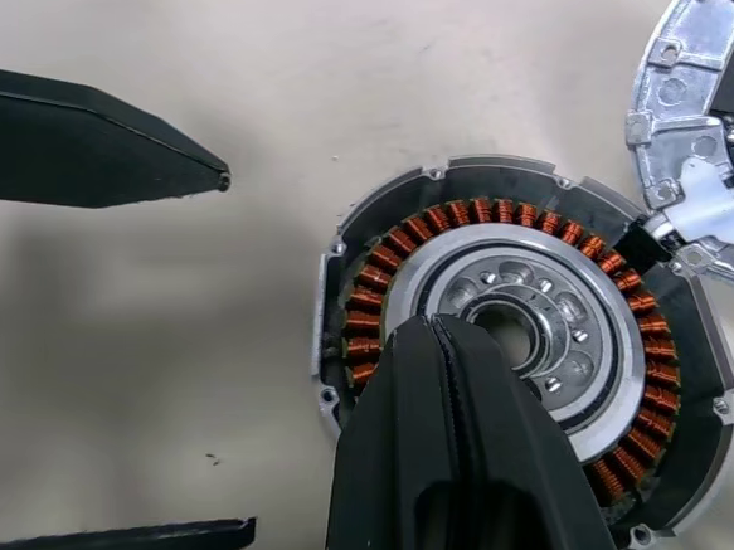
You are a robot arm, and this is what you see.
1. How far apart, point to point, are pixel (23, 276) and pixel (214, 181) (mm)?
63 millimetres
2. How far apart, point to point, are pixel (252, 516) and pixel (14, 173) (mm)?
85 millimetres
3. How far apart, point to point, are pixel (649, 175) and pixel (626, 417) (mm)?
58 millimetres
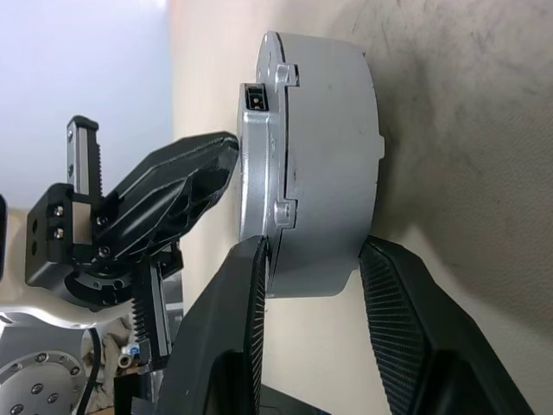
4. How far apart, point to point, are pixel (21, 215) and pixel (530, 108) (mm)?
187 millimetres
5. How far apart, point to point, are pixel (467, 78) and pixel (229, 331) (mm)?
78 millimetres
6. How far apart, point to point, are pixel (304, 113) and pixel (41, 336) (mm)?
188 millimetres
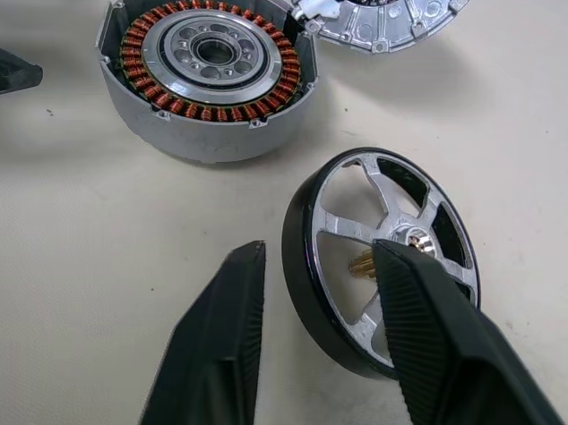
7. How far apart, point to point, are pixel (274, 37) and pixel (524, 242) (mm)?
159 millimetres
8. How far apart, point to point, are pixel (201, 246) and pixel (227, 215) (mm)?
17 millimetres
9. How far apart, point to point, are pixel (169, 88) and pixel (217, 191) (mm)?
46 millimetres
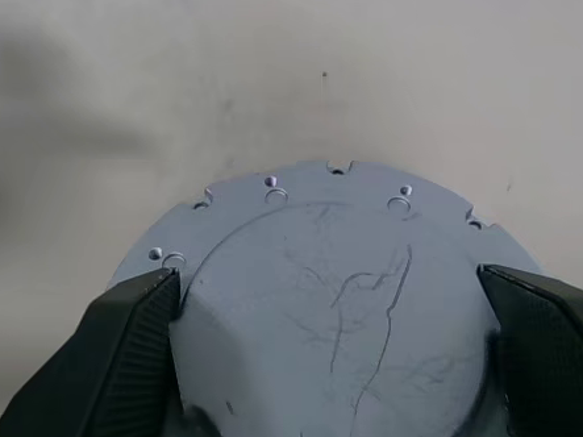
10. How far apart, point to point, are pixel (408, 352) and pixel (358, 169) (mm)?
45 millimetres
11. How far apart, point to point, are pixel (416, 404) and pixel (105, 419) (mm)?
49 millimetres
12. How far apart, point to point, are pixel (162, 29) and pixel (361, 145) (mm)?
90 millimetres
